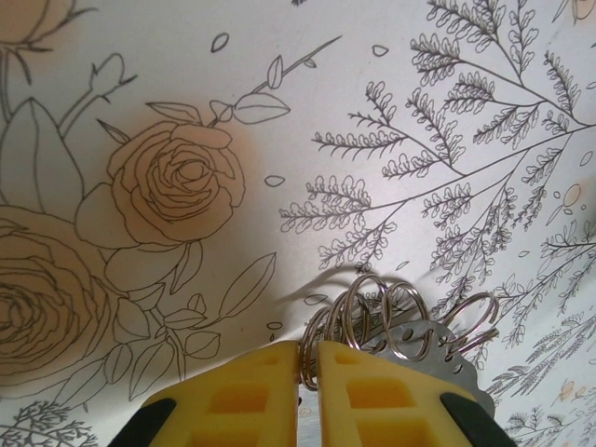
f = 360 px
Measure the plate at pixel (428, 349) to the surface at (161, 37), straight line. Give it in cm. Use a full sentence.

The 3D distance between the plate at pixel (428, 349) and the surface at (161, 37) comes to 11.7 cm.

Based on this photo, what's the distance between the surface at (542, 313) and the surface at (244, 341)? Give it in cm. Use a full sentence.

The surface at (542, 313) and the surface at (244, 341) sit about 13.7 cm from each other.

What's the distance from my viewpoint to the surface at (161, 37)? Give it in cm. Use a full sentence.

The depth at the surface at (161, 37) is 6.4 cm.

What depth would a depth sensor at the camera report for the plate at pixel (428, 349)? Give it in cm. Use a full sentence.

Seen from the camera, the plate at pixel (428, 349) lies at a depth of 12.2 cm.

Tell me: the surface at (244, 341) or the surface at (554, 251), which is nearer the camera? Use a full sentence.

Of the surface at (244, 341) and the surface at (554, 251), the one in front from the camera's view is the surface at (244, 341).

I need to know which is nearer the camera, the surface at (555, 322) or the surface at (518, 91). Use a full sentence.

In this photo, of the surface at (555, 322) and the surface at (518, 91), the one closer to the camera is the surface at (518, 91).

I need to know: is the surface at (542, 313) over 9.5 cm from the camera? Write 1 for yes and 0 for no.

1

